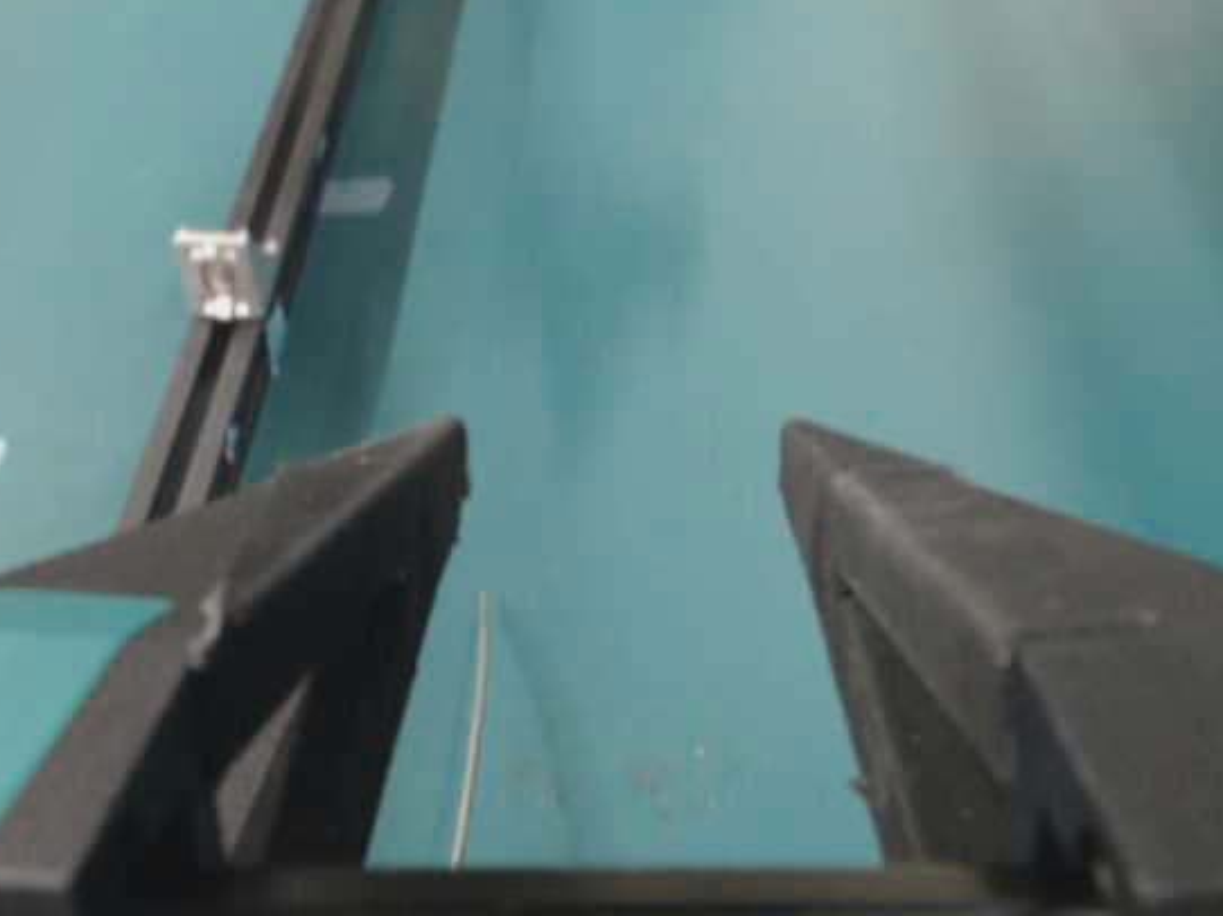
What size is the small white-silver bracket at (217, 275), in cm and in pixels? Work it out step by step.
Actual span ≈ 2.5 cm
Edges: (182, 274), (274, 278)
Span in the image = sqrt((274 - 182)^2 + (278 - 274)^2) = 92 px
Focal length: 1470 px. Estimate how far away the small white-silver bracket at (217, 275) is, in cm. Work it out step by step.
Distance = focal length * actual span / span in the image = 1470 * 2.5 / 92 = 39.9 cm
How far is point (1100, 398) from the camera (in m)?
0.449
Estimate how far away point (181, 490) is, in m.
0.356
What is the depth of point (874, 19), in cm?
59.3
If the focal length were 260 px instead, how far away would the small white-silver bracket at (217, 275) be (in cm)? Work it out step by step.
Distance = focal length * actual span / span in the image = 260 * 2.5 / 92 = 7.1 cm
